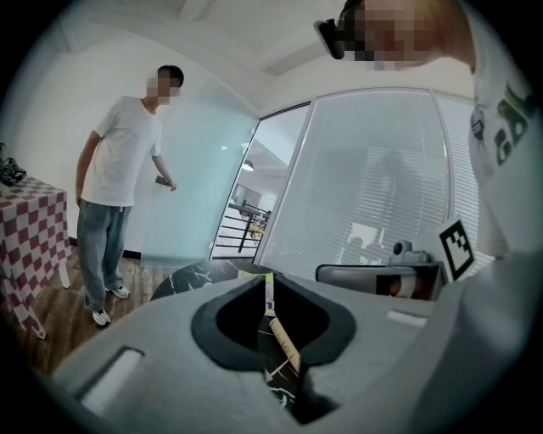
(1) For this image, determine the depth of the point at x=331, y=114. In centimeters, please. Digits only.
Solution: 88
(2) Tell me how far into the scene the point at x=160, y=282 sits, measured from the camera. In centimeters, please. Digits only.
Solution: 103
(3) Work out how far the point at x=175, y=209 is from the camera's viewpoint. In centimeters, please. Digits only.
Solution: 125
(4) Does the point at x=334, y=164 sit beyond the 110 centimetres mark from the camera? (Y/N)
Solution: N
(5) From where the camera sits, does the point at x=316, y=162 lie nearer than the point at x=274, y=322? (Y/N)
Solution: N
(6) How much is the distance from the point at x=160, y=282 to the point at x=316, y=162 (centimeters)? Digits only.
Solution: 191
(7) How far do you reckon the point at x=163, y=186 is from the point at x=331, y=114 (centimeters)? Digits only.
Solution: 176
(8) Distance of the point at x=163, y=186 from the lens (centimeters)? Digits only.
Solution: 109
